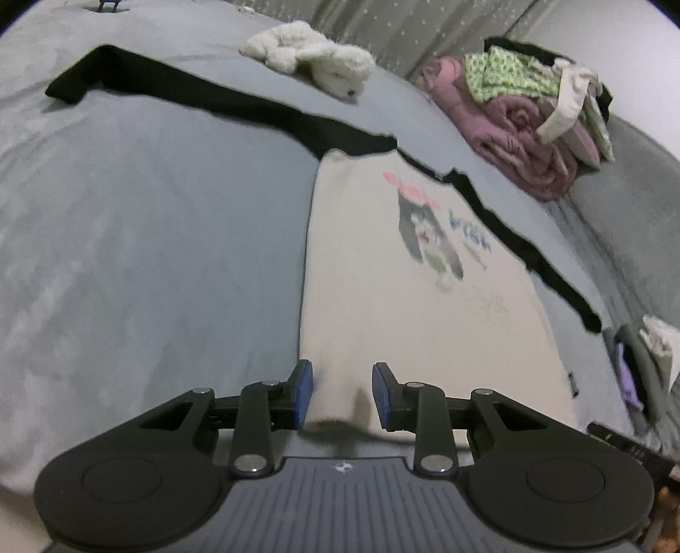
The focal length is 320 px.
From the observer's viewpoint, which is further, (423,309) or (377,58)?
(377,58)

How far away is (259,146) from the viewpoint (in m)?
0.294

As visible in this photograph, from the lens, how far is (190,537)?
37 mm

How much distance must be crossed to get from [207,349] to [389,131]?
55.4cm

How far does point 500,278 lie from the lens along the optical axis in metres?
0.400

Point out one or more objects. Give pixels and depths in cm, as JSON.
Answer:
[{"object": "grey bed", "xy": [149, 255], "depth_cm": 16.7}, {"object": "white plush toy", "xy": [315, 60], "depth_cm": 48.3}, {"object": "cream shirt", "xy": [383, 298], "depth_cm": 24.7}]

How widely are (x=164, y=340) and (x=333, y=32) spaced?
2.518m

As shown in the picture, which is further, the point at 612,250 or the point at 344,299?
the point at 612,250

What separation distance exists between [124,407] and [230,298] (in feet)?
0.298

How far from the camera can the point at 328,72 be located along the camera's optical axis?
50.3cm

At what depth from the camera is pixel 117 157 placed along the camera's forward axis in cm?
19.1

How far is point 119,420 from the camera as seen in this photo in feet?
0.362

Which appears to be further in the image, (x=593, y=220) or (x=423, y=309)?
(x=593, y=220)

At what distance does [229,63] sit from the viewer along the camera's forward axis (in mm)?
413

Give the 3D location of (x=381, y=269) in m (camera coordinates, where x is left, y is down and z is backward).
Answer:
(-0.032, -0.022, -0.267)

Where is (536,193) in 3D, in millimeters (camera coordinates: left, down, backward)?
(-780, -412, -1067)

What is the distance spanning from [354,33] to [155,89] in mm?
2287

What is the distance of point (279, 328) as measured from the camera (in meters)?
0.189
